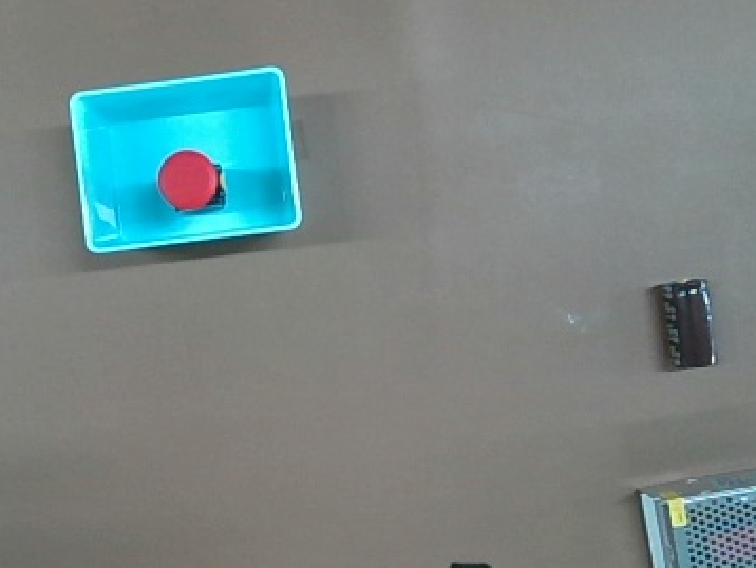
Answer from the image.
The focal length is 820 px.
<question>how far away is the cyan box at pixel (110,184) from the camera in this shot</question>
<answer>59.9 cm</answer>
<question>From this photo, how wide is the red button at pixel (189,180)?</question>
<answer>4.1 cm</answer>
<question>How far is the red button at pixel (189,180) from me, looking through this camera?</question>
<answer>53.1 cm</answer>
